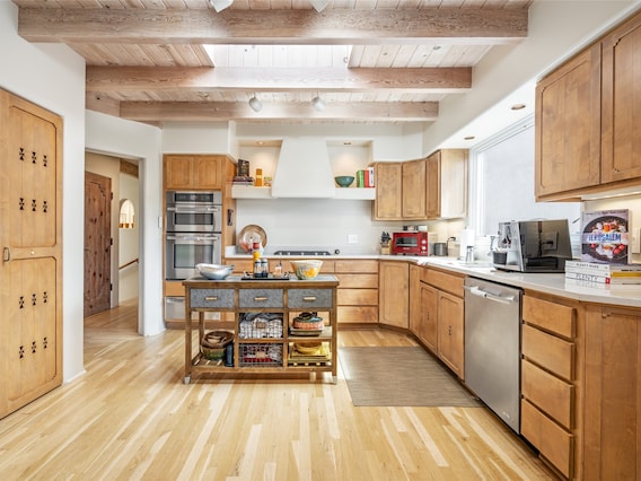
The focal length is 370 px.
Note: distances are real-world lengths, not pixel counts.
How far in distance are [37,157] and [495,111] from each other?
3480mm

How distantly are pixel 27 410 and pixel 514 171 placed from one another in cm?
429

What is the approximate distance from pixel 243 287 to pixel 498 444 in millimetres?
1890

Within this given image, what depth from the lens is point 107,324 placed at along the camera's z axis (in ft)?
15.5

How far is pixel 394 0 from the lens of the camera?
7.79ft

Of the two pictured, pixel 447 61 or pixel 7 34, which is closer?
pixel 7 34

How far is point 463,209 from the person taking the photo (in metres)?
4.36

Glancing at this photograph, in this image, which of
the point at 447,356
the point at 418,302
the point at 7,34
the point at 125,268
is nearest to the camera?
the point at 7,34

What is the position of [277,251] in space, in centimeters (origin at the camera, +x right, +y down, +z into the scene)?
(-61, 15, 515)

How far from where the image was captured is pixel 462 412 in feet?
8.17

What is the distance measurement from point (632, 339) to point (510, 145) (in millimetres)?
2503

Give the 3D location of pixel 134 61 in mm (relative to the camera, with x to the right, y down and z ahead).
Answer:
(-1612, -1552, 3167)

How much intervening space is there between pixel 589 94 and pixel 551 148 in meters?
0.41

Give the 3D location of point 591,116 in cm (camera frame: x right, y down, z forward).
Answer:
(144, -66, 203)

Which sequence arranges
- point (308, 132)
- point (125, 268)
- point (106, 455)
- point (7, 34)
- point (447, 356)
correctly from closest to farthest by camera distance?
point (106, 455)
point (7, 34)
point (447, 356)
point (308, 132)
point (125, 268)

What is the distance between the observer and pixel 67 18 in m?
2.37

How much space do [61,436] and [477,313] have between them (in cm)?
269

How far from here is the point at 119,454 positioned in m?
1.93

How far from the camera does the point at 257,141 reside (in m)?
5.06

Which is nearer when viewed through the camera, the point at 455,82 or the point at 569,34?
the point at 569,34

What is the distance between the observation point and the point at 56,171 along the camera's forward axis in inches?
107

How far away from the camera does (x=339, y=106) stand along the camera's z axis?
4.24 metres

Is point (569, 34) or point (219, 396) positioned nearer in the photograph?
point (569, 34)
